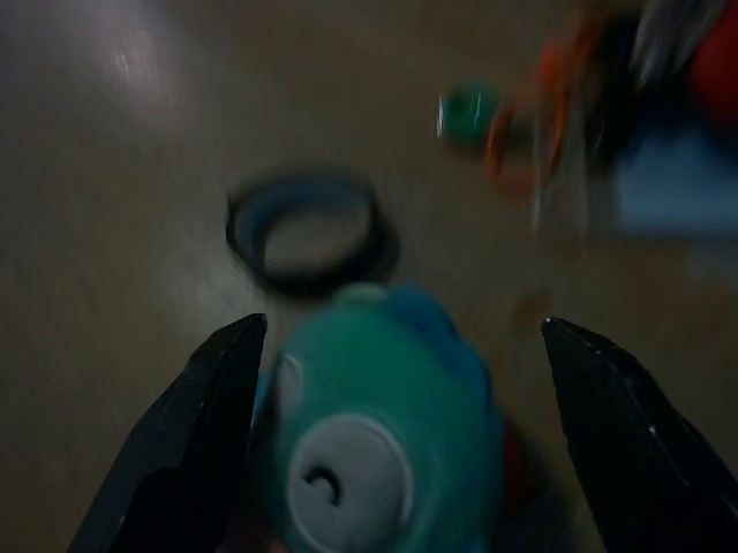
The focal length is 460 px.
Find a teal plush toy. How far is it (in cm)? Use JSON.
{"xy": [377, 454], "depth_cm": 7.9}
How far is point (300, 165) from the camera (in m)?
0.173
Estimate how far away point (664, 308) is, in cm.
13.8
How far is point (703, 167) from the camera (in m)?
0.152
